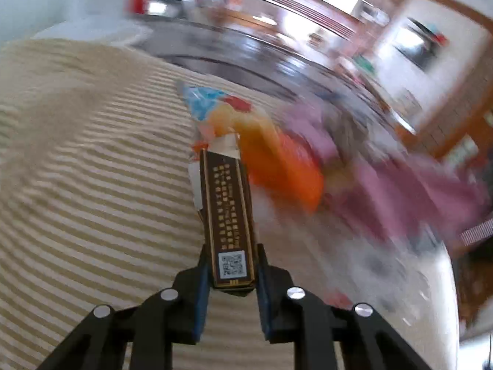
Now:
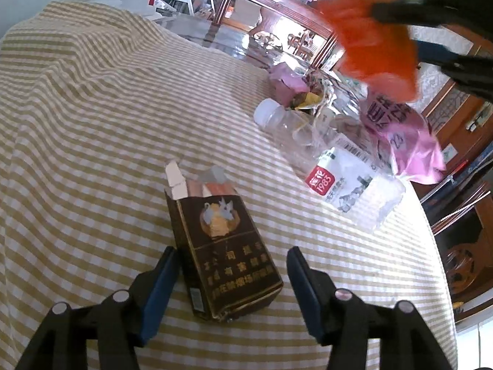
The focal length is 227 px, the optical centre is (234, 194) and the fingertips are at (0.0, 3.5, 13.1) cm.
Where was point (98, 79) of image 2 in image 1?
[52, 181]
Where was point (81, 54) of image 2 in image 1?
[30, 139]
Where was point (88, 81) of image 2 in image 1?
[41, 188]
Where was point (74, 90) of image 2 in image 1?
[26, 207]
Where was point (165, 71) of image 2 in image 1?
[151, 134]
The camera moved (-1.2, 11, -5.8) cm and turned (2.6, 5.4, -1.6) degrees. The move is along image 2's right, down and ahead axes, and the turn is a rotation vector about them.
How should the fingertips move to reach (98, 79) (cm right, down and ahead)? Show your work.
In image 1: (52, 181)
Lens distortion: too large to triangulate
Depth ~ 17.8 cm
Right of the camera ~ -13.9 cm
Down from the camera ~ -11.7 cm
Offset = (right, down, depth) - fingertips = (-13.9, -11.7, 17.8) - (0.0, 3.5, 13.1) = (-13.9, -15.2, 4.7) cm
Is that point where the fingertips would close? no
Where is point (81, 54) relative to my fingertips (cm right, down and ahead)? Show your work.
In image 1: (30, 139)
Lens distortion: too large to triangulate
Depth ~ 17.0 cm
Right of the camera ~ -16.8 cm
Down from the camera ~ -15.5 cm
Offset = (right, down, depth) - fingertips = (-16.8, -15.5, 17.0) - (0.0, 3.5, 13.1) = (-16.8, -19.0, 3.9) cm
Is that point where the fingertips would close? no
